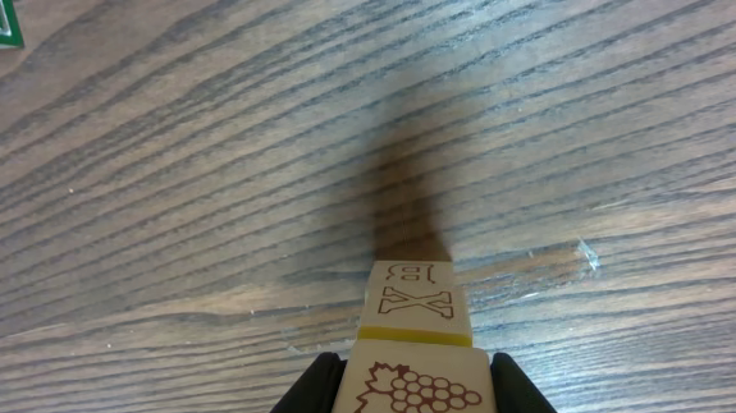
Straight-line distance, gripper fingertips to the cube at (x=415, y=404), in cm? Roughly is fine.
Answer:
2
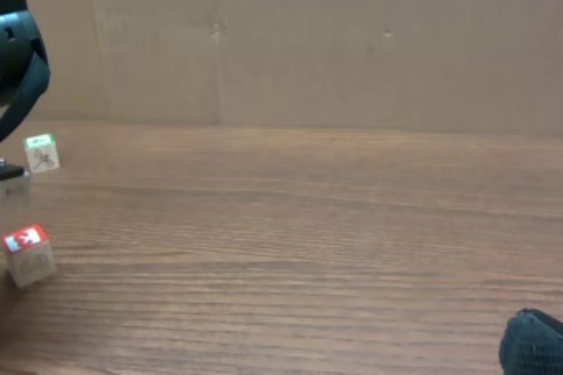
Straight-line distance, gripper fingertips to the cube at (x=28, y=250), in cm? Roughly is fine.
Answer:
34
